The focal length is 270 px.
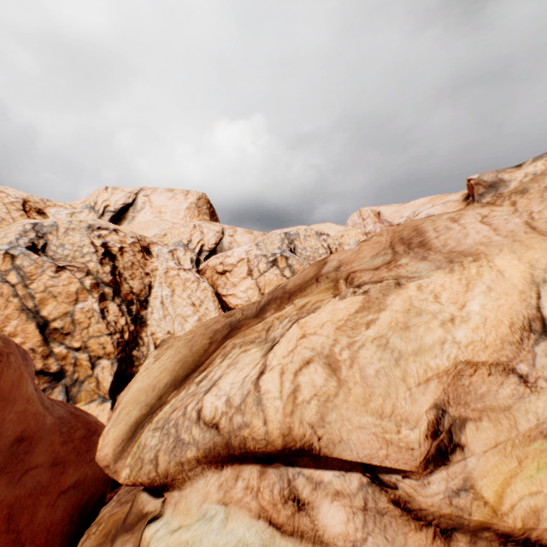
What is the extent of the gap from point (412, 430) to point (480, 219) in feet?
20.7

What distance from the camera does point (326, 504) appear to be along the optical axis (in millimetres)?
4031

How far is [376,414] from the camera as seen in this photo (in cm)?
376

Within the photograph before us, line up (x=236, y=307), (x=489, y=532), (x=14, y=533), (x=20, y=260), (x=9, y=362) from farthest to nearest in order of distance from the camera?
(x=236, y=307) > (x=20, y=260) > (x=9, y=362) > (x=14, y=533) > (x=489, y=532)

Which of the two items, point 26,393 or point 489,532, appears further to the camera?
point 26,393

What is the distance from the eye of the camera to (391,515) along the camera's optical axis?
405 centimetres

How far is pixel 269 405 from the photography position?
13.3 feet

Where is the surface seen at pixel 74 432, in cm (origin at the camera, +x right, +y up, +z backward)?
(-665, -533, -915)

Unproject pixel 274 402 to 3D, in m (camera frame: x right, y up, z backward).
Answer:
(0.02, -1.91, -4.03)

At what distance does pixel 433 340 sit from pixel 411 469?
1.81 m

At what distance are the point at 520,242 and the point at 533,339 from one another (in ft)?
7.44

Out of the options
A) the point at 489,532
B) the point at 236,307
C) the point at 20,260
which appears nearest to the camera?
the point at 489,532

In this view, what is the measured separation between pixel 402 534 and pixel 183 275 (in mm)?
32982

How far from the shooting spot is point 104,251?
89.6 ft

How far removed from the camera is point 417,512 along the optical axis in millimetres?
4020

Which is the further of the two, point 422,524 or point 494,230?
point 494,230

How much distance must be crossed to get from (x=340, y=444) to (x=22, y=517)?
803cm

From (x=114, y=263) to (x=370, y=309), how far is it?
97.0ft

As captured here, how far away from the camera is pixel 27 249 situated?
77.3 feet

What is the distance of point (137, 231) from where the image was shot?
40594mm

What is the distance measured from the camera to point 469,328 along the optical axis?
4113mm

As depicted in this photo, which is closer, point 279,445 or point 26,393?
point 279,445

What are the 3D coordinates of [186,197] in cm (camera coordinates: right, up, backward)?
(-2157, 1881, -6800)
